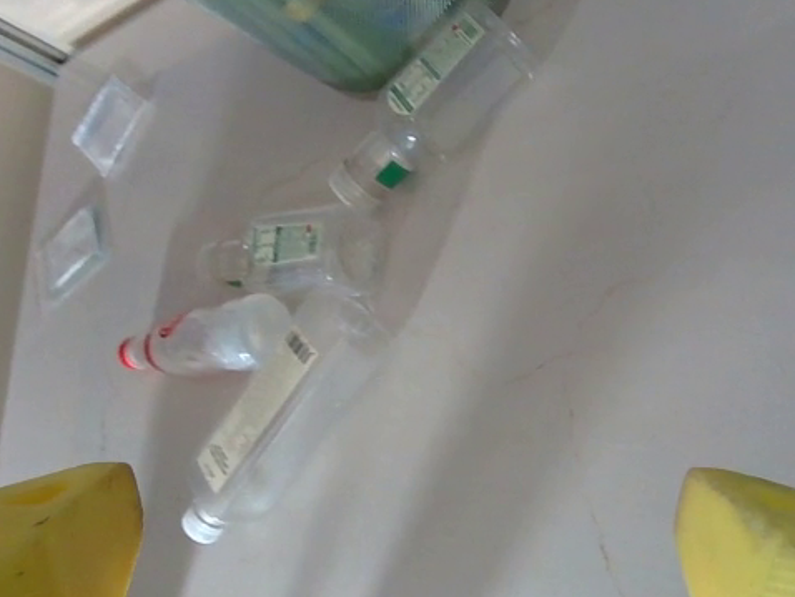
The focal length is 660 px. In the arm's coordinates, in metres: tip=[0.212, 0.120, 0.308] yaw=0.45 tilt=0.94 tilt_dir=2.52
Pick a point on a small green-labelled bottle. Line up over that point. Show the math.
Small green-labelled bottle: at (386, 170)
Spot straight below the gripper: (725, 486)
Error right in the image ~ -0.184 m
Error up in the image ~ 0.208 m
Image right, in the arm's axes = (cos(yaw), sin(yaw)) = (cos(0.45), sin(0.45)) = (0.900, 0.435)
Image up, in the arm's axes = (-sin(yaw), cos(yaw)) = (-0.435, 0.900)
Move = error right * image right + error up * image up = -0.184 * (0.900, 0.435) + 0.208 * (-0.435, 0.900) = (-0.256, 0.107) m
New position = tip + move = (0.212, 0.120) + (-0.256, 0.107) = (-0.044, 0.227) m
Distance to move = sqrt((-0.256)**2 + 0.107**2) = 0.277 m
Lined up already (within 0.02 m)? 0.277 >= 0.02, so no
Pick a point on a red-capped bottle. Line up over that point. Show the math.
Red-capped bottle: at (212, 340)
Spot straight below the gripper: (725, 486)
Error right in the image ~ -0.325 m
Error up in the image ~ 0.099 m
Image right, in the arm's axes = (cos(yaw), sin(yaw)) = (cos(0.45), sin(0.45)) = (0.900, 0.435)
Image up, in the arm's axes = (-sin(yaw), cos(yaw)) = (-0.435, 0.900)
Move = error right * image right + error up * image up = -0.325 * (0.900, 0.435) + 0.099 * (-0.435, 0.900) = (-0.336, -0.052) m
New position = tip + move = (0.212, 0.120) + (-0.336, -0.052) = (-0.124, 0.068) m
Distance to move = sqrt((-0.336)**2 + (-0.052)**2) = 0.340 m
Lined up already (within 0.02 m)? 0.340 >= 0.02, so no
